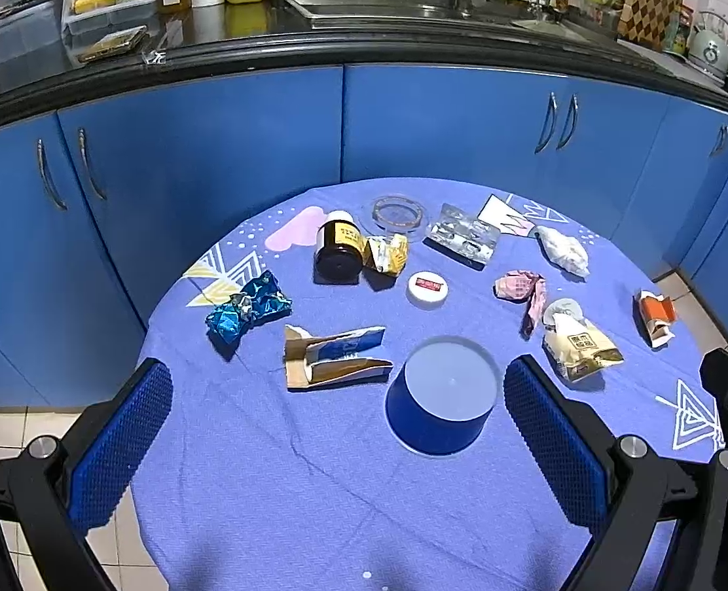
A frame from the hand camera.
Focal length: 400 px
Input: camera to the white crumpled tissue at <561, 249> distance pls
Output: 16.5 in
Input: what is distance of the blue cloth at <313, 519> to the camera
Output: 9.6 in
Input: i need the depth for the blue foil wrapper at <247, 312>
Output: 12.9 in
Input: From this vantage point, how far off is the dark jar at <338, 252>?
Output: 14.2 in
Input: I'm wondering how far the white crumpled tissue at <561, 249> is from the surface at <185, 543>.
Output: 17.8 in
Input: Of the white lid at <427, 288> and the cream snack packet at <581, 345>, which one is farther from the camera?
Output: the white lid
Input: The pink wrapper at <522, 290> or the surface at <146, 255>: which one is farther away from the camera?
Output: the surface at <146, 255>
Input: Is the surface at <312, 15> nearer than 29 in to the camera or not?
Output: yes
